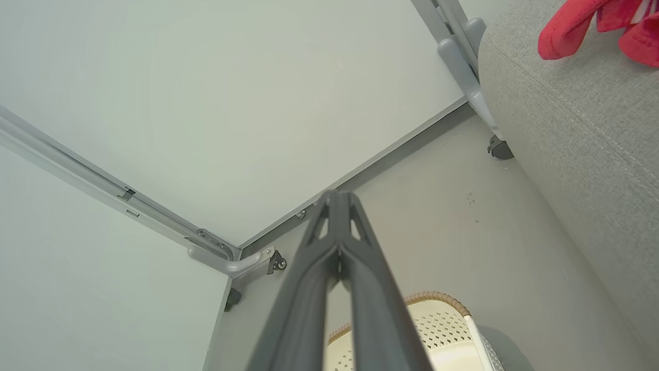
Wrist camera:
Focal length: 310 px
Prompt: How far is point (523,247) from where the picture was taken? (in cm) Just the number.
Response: 54.6

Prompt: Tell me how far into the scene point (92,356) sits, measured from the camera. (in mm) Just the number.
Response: 675

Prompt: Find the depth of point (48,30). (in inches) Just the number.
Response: 26.1

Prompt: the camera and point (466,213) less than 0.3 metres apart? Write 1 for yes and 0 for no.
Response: 0

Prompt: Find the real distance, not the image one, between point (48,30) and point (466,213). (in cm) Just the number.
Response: 102.7

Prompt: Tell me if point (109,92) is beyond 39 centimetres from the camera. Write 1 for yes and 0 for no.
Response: 1

